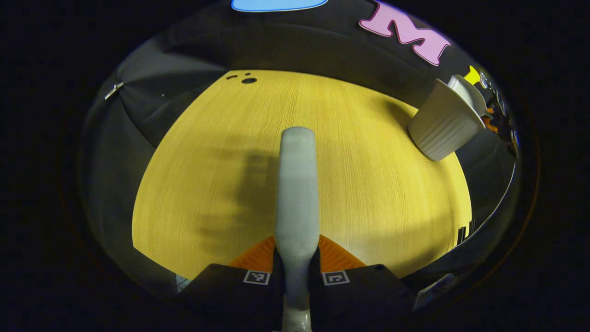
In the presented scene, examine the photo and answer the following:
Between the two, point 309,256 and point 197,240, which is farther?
point 197,240

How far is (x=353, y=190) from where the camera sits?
0.26m

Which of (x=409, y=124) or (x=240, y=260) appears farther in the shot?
(x=409, y=124)

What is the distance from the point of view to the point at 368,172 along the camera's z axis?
0.28 meters

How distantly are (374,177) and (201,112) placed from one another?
0.48 meters

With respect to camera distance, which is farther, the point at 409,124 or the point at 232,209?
the point at 409,124

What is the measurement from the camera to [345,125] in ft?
1.15

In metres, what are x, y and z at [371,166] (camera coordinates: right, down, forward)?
(0.169, -0.007, 0.291)

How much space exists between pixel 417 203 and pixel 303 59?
661 mm

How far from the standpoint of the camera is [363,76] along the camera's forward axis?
0.46 meters

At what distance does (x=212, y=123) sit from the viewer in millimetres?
309

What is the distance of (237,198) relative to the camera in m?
0.23

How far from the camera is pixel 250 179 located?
0.25 meters

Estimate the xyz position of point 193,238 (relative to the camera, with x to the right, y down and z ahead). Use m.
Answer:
(-0.168, 0.132, 0.178)

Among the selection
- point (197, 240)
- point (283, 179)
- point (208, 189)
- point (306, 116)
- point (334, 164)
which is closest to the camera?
point (283, 179)

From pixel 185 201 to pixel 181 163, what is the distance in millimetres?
96

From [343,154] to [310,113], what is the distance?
157 millimetres

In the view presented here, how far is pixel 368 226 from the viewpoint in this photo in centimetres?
22.2

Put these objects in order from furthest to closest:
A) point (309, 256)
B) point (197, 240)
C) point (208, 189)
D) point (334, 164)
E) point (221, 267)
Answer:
point (334, 164) > point (208, 189) > point (197, 240) > point (309, 256) > point (221, 267)

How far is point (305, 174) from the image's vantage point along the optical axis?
0.418 ft

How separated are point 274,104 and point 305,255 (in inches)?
15.31

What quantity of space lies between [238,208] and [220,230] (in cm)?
5.3

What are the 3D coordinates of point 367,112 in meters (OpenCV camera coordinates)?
(0.233, -0.206, 0.400)
